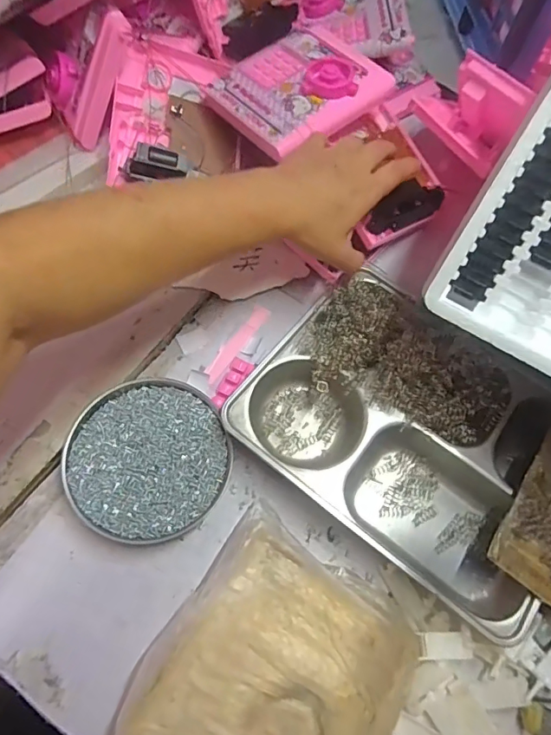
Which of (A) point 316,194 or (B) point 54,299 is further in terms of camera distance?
(A) point 316,194

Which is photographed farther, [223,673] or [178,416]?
[178,416]

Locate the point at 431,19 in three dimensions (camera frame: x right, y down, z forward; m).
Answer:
(0.204, -0.454, 0.638)

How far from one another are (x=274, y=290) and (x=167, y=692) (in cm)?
35.0

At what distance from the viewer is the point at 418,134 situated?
605 mm

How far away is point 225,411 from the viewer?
16.11 inches

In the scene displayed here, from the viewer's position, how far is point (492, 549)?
1.213 feet

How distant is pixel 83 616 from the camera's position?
374 millimetres

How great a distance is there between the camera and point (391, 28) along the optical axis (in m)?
0.556

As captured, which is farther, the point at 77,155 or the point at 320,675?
the point at 77,155

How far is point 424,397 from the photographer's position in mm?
425

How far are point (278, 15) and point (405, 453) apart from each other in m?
0.492

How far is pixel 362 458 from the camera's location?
418 millimetres

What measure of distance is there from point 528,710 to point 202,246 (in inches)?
16.24

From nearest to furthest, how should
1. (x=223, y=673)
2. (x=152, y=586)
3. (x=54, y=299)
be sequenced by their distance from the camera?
(x=54, y=299) < (x=223, y=673) < (x=152, y=586)

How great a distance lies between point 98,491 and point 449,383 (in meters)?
0.310

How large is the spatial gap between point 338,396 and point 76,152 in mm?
382

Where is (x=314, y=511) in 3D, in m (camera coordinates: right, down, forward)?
(0.033, 0.124, 0.421)

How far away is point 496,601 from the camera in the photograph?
38.7 cm

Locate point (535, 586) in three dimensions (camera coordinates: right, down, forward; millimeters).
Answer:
(191, 161, 359)

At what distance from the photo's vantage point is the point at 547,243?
32.6cm

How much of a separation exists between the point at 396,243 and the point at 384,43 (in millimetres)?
231

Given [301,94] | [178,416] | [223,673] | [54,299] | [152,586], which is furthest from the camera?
[301,94]
